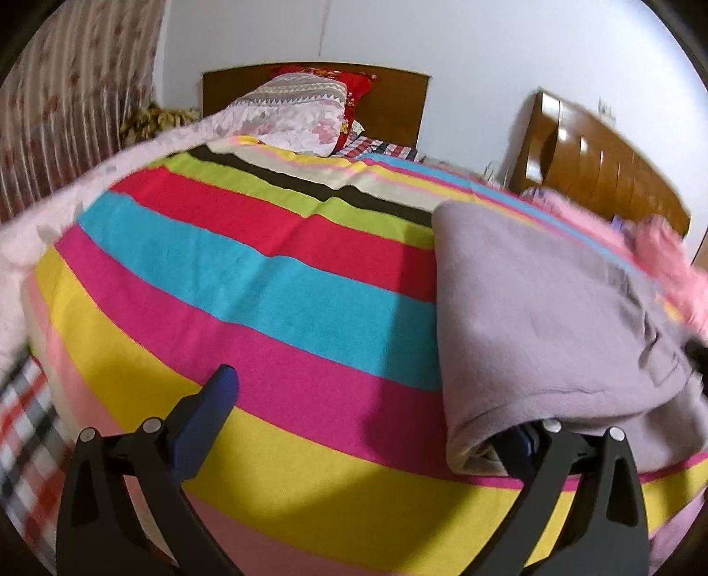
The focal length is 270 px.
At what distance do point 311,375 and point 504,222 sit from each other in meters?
0.185

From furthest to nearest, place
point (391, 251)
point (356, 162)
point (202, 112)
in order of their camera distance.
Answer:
point (202, 112), point (356, 162), point (391, 251)

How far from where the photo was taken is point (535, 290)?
0.436ft

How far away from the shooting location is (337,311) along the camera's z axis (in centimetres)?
15.9

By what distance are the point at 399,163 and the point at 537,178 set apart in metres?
1.228

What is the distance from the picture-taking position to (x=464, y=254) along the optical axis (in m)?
0.156

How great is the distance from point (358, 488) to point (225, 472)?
0.055 m

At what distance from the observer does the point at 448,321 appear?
128 mm

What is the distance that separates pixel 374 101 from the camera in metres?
1.242

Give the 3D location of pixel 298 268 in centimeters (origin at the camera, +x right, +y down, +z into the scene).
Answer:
(-3.7, -1.5, 18.3)

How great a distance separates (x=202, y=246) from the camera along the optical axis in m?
0.186

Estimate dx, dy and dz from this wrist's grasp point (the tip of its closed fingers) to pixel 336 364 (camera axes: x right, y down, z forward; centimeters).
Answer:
(-0.8, 0.2, 0.2)

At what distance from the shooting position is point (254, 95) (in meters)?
1.035

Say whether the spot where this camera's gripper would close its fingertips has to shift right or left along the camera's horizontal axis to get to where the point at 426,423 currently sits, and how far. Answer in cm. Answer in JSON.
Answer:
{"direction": "right", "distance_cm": 3.4}

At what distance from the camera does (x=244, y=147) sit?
1.174 feet

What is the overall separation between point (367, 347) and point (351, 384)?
25 millimetres

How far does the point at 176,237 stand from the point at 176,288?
0.200ft

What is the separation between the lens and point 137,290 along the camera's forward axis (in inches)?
5.98

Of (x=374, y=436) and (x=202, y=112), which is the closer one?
(x=374, y=436)

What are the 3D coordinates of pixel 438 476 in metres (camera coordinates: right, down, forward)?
(0.036, 0.079, 0.093)

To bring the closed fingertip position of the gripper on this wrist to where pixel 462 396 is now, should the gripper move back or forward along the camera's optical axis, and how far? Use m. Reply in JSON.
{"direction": "back", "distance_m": 0.038}

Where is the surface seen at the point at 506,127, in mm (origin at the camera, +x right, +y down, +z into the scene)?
(872, -925, 1158)

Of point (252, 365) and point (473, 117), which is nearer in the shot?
point (252, 365)

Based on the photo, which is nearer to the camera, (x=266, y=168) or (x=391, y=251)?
(x=391, y=251)

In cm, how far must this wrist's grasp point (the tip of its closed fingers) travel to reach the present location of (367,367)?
0.9

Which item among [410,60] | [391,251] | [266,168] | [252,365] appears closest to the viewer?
[252,365]

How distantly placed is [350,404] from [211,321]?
0.303 feet
